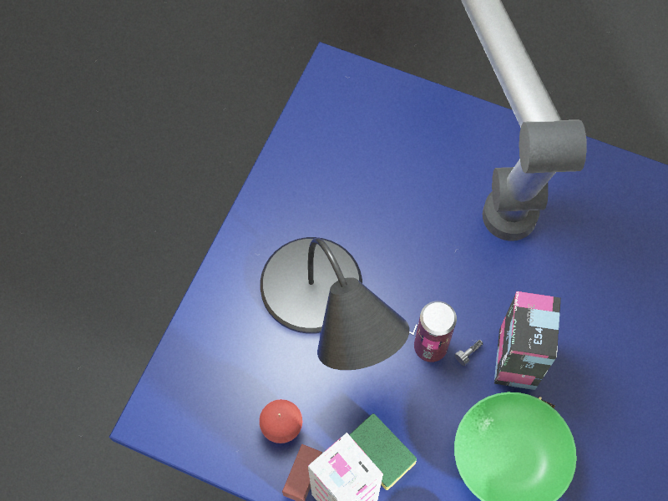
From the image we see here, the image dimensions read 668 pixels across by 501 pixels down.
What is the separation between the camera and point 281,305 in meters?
1.52

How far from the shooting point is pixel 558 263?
157.2 cm

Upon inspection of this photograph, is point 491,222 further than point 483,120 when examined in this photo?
No

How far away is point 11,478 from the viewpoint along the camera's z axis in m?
2.04

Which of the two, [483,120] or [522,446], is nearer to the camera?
[522,446]

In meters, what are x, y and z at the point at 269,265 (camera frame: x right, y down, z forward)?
(-0.104, 0.025, 1.553)

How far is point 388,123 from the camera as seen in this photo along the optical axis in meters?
1.68

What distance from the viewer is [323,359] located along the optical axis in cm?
129.9

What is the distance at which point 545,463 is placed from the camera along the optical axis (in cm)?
143.1

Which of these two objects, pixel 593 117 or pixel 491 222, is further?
pixel 593 117

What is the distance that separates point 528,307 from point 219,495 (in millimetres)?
946

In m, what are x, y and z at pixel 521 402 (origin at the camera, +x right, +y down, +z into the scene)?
(0.281, 0.228, 1.446)

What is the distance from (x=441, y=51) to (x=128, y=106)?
81.1 cm

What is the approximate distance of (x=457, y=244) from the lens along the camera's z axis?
62.49 inches

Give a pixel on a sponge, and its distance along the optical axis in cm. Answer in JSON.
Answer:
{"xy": [383, 450], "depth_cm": 142.0}

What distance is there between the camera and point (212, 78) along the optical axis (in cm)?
245.8

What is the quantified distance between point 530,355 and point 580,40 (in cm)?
139.4

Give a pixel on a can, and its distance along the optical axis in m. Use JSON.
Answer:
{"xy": [434, 331], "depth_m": 1.384}

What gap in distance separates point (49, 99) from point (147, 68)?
0.845 ft
